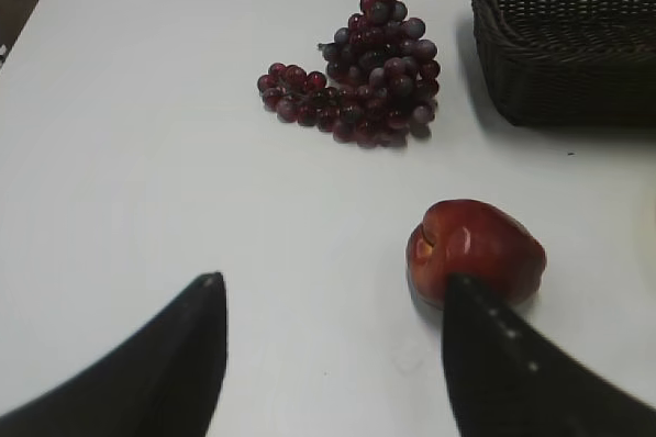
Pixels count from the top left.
how far r the fingers from the dark red apple
Approximately 210 mm
